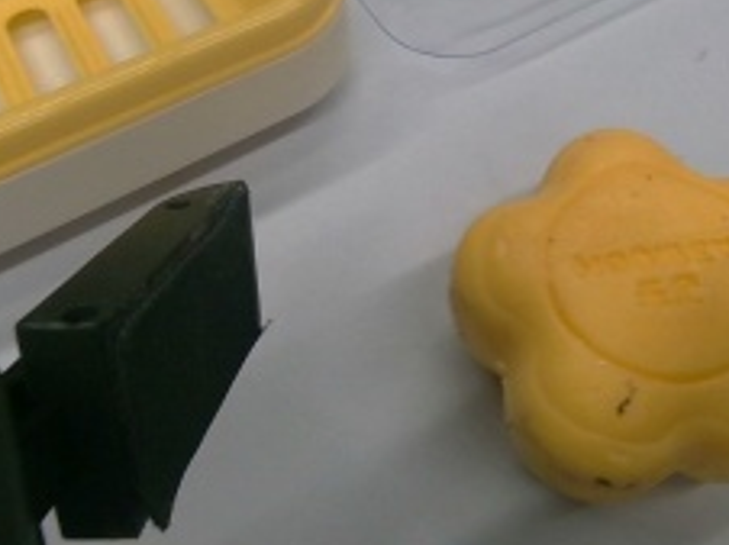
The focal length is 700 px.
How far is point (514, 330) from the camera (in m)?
0.110
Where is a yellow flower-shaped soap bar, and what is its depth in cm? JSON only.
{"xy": [627, 272], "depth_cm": 11.1}
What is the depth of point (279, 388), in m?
0.134
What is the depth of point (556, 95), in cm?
17.8
